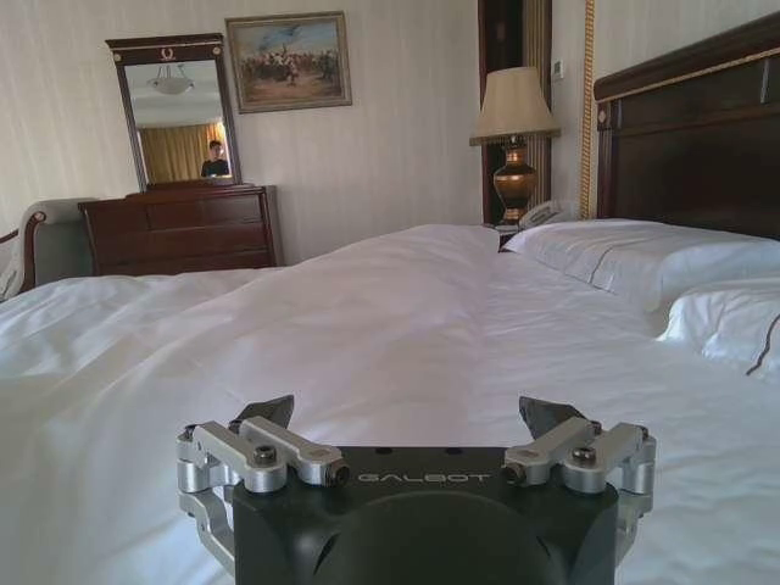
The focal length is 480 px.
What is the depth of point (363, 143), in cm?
352.5
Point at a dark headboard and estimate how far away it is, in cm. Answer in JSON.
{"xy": [689, 118], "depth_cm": 142.7}
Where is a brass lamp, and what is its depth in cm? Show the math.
Pixel: (516, 112)
Edges: (491, 73), (534, 186)
Span in the image = √((534 - 491)² + (186 - 73)²) = 121 px
Physical span ≈ 57.9 cm
Distance from the camera = focal length · physical span / span in the image = 480 · 57.9 / 121 = 229.7 cm
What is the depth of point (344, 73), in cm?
338.7
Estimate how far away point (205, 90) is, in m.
3.29
